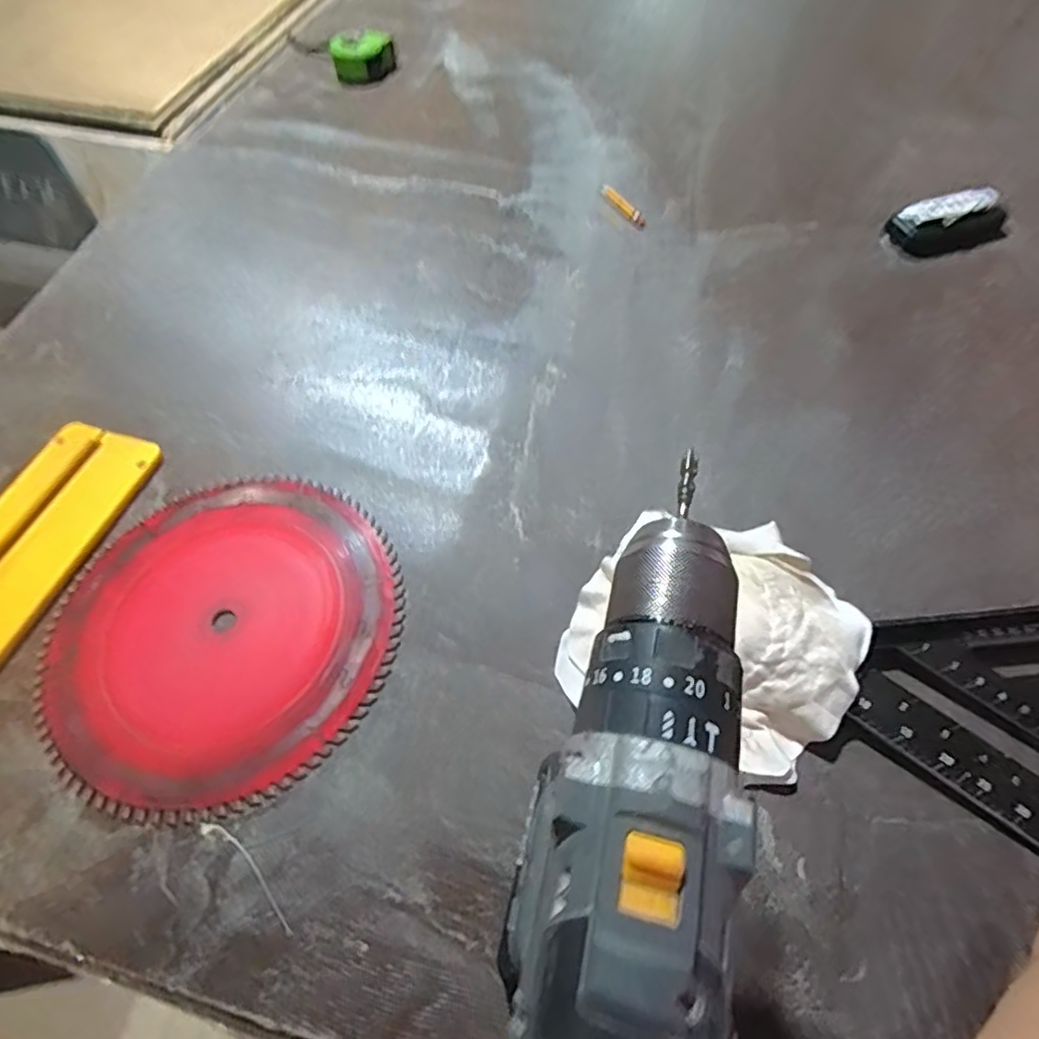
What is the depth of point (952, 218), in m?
0.558
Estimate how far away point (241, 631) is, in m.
0.402
